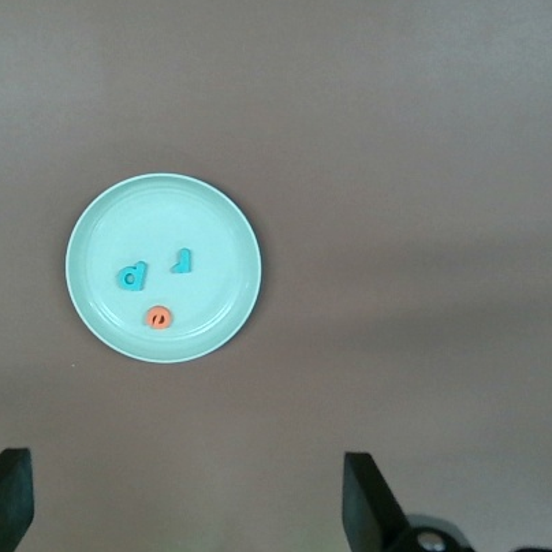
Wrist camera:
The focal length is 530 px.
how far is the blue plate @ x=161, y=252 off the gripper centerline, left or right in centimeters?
5.4 cm to the left.

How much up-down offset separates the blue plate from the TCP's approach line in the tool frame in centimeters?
3.4 cm up.

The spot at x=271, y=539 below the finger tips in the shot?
Yes.

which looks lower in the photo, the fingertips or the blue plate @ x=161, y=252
The fingertips.

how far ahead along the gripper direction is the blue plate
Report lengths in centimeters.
40.1 cm.

